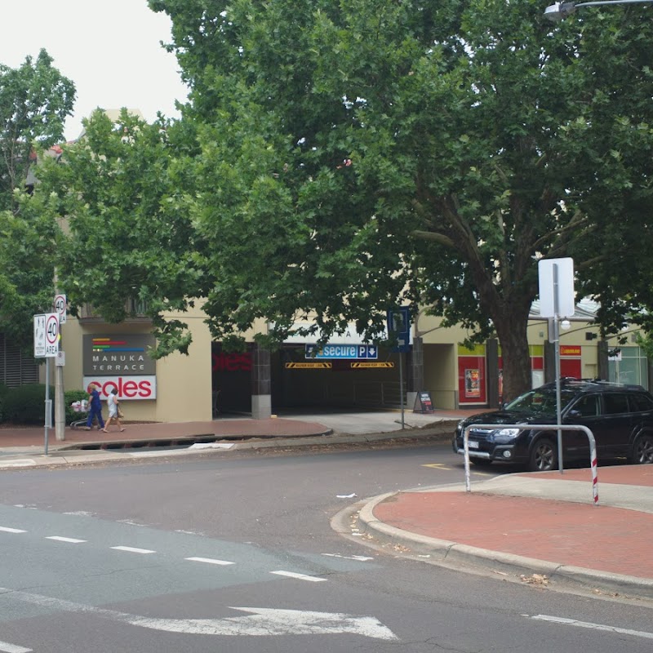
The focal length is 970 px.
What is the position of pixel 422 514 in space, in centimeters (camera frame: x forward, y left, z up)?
(1173, -116, -228)

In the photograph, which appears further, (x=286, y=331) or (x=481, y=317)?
(x=481, y=317)

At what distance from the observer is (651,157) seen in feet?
62.2

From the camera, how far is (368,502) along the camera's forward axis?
13359 mm

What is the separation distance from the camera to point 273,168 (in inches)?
772

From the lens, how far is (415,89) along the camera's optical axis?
62.2 feet

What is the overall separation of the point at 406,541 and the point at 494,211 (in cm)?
1290

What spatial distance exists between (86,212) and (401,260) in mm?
8244

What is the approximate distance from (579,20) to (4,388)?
809 inches

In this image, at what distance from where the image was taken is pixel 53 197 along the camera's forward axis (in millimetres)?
22141

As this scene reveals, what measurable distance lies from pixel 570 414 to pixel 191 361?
17687mm

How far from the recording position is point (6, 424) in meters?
30.0

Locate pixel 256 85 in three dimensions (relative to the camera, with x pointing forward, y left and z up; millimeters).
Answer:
(20594, 1488, 5143)

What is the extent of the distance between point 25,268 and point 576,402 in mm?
14517

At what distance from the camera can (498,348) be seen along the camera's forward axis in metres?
43.8

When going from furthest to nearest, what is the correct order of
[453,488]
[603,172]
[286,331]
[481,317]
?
[481,317]
[286,331]
[603,172]
[453,488]

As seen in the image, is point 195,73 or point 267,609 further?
point 195,73

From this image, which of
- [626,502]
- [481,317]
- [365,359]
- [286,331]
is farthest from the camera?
[365,359]

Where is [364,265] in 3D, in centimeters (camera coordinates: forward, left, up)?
(2027, -80, 128)

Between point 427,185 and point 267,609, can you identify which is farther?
point 427,185

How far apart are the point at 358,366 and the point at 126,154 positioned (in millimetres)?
23069

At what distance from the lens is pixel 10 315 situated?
27312mm

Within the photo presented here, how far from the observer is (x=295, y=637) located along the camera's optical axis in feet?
21.1
